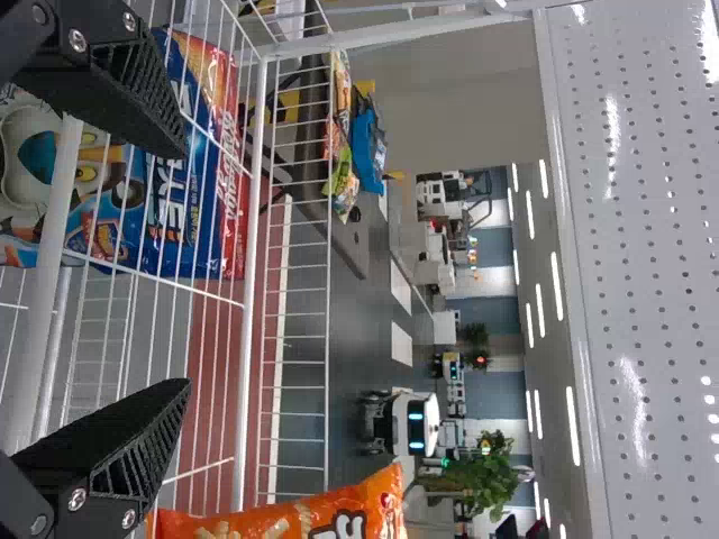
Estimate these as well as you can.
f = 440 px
Of the orange bag @ 325,519 and pixel 647,140, the one nearer the lens is the orange bag @ 325,519.
Pixel 672,75 sits 448 millimetres from the camera.
Of pixel 388,17 and pixel 218,243, the lower depth value goes to pixel 218,243.
Straight-line distance, pixel 647,140 to pixel 672,75: 76 millimetres.
Looking at pixel 448,101 and pixel 334,170, the one further back is pixel 448,101.
The distance between the lens and pixel 594,312 is 417 millimetres.
The actual distance between pixel 218,243 and the orange bag @ 325,519 is close to 306 millimetres.
